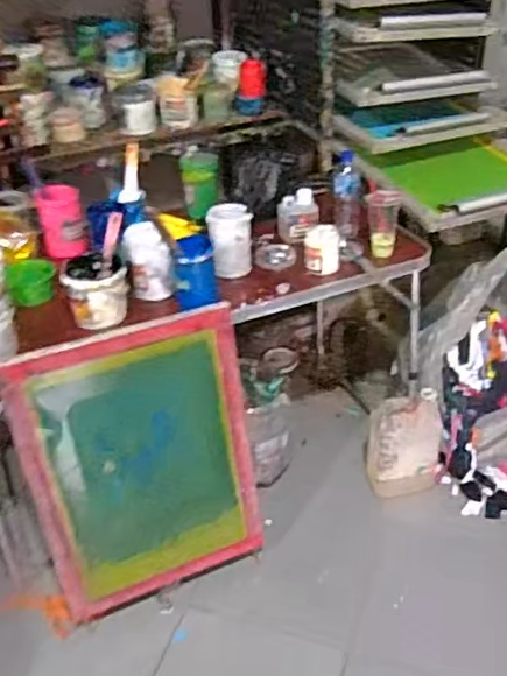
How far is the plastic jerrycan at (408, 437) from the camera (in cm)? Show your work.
Opposite edges: (403, 395), (403, 495)
Real size ≈ 28.0 cm
Apparent size = 495 − 395 = 100 px
Focal length ≈ 690 px
Depth = focal length × real size ÷ apparent size = 690 × 28.0 ÷ 100 = 193.2 cm
